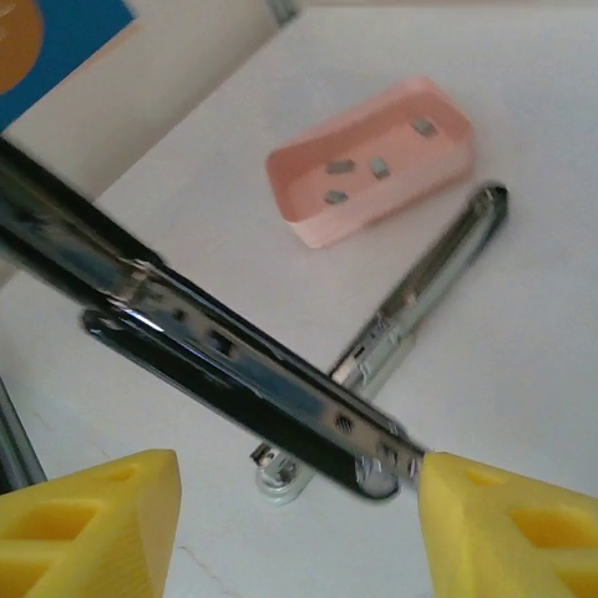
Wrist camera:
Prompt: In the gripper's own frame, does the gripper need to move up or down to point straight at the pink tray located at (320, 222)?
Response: down

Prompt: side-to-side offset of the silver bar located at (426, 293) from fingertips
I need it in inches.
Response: right by 3.6 inches

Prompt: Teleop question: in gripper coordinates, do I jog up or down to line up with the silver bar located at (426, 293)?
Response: down

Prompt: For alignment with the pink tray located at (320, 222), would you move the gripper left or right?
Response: right

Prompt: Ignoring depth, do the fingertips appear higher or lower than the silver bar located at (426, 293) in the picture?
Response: lower

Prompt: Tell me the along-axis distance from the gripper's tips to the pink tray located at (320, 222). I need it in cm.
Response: 34.2 centimetres

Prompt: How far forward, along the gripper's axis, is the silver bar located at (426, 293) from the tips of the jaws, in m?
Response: 0.249 metres

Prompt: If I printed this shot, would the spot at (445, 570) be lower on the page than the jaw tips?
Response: yes

